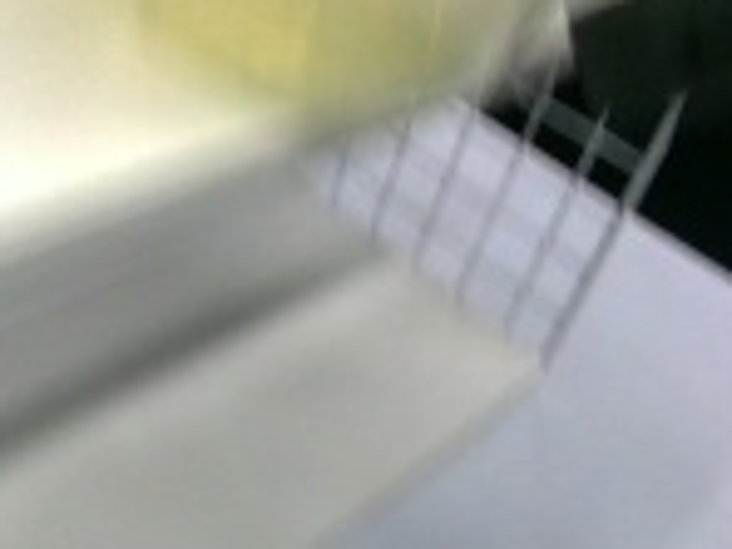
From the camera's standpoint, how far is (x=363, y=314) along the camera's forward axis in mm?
451

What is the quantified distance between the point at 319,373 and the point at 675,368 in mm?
187

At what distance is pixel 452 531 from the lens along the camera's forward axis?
0.398m

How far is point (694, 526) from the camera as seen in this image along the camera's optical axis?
44.2cm

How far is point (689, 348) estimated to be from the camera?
533 mm

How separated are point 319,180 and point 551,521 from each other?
0.197 m

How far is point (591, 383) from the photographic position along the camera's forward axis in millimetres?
489

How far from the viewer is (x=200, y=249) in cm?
44.7

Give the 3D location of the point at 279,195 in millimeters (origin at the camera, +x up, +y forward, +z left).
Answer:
(37, 497, 41)

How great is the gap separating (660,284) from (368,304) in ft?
0.603

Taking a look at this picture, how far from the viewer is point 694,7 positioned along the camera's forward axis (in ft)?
0.602

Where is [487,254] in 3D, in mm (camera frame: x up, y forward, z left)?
(11, 530, -57)

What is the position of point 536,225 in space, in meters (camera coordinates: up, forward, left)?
(0.027, 0.566, -0.086)

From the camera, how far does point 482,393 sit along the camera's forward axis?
17.29 inches

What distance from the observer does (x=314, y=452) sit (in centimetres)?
38.6
